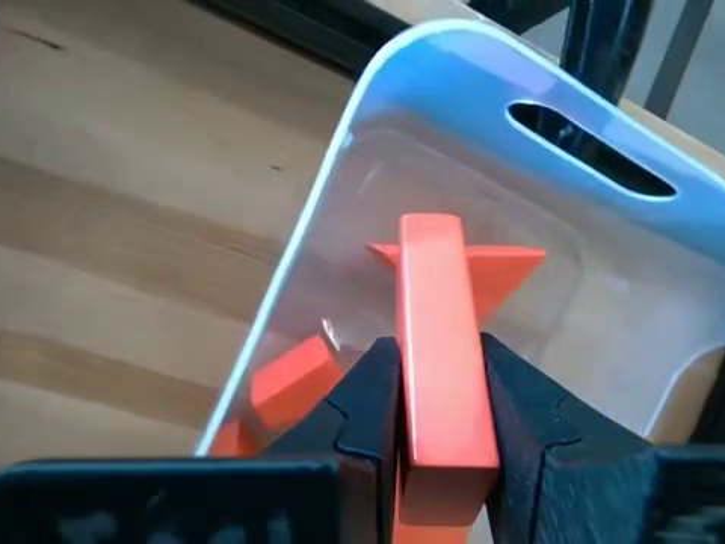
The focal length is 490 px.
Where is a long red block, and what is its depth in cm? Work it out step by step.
Location: (301, 377)
Edge pixels: (254, 411), (334, 359)
Size in pixels = sqrt((334 - 254)^2 + (411 - 359)^2) = 95 px
Real size ≈ 2.9 cm
Depth = focal length * real size / size in pixels = 490 * 2.9 / 95 = 15.0 cm
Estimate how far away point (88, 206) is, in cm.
16.1
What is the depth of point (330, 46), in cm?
16.1
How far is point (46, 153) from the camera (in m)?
0.156
